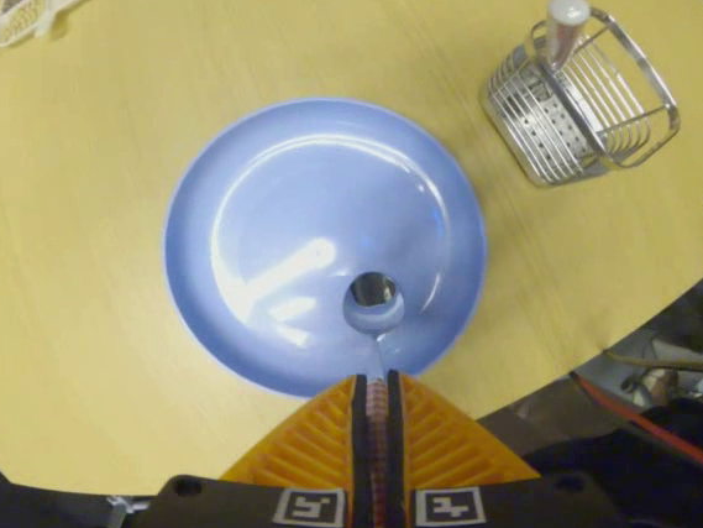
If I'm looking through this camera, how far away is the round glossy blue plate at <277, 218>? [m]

0.250 m.

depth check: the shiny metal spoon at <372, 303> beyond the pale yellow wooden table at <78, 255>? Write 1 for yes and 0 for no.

0

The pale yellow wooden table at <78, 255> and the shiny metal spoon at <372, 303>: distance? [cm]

22.3 cm.

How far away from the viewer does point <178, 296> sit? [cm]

23.1 cm.

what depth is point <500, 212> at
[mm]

256 mm.

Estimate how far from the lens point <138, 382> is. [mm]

262 mm.

